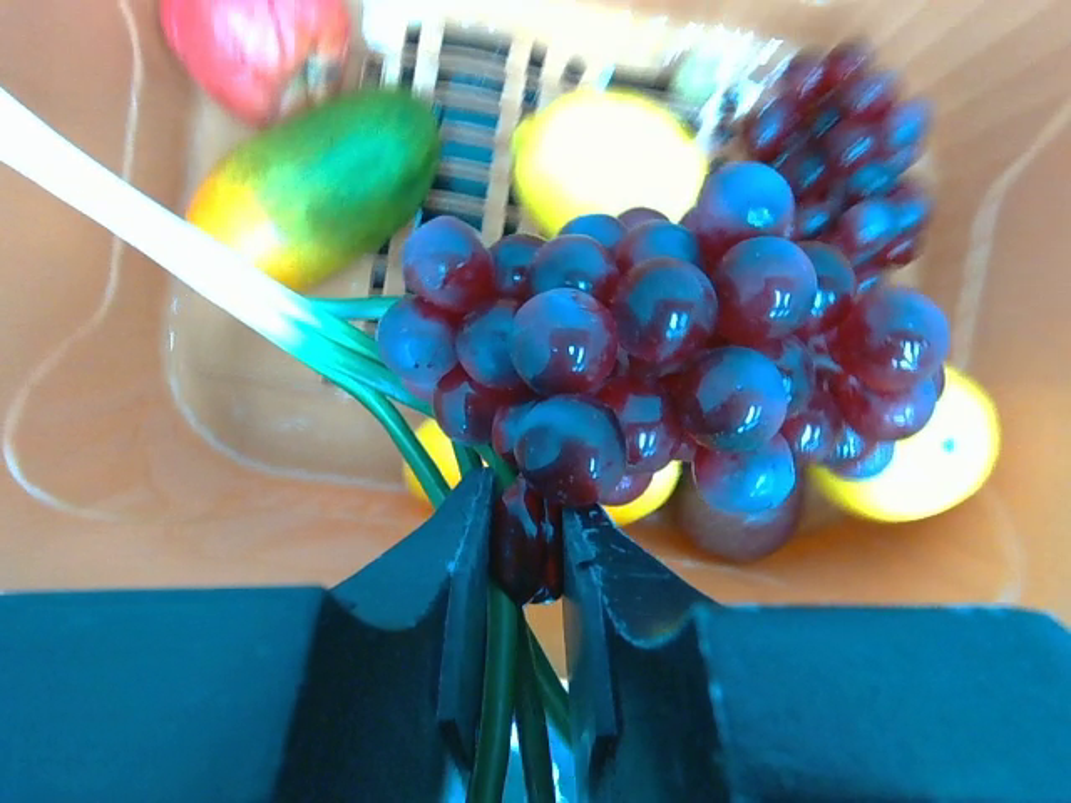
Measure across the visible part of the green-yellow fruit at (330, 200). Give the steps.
True size ≈ 5.4 cm
Edge pixels: (285, 118), (361, 256)
Size in the image = √((361 − 285)² + (256 − 118)²) = 158 px
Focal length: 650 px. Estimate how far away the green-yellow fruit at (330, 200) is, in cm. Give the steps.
Distance = focal length × true size / size in the image = 650 × 5.4 / 158 = 22.2 cm
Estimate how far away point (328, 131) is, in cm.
22.8
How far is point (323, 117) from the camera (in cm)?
23.1
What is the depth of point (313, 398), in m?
0.30
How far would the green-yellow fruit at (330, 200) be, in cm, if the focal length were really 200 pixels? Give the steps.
Distance = focal length × true size / size in the image = 200 × 5.4 / 158 = 6.8 cm
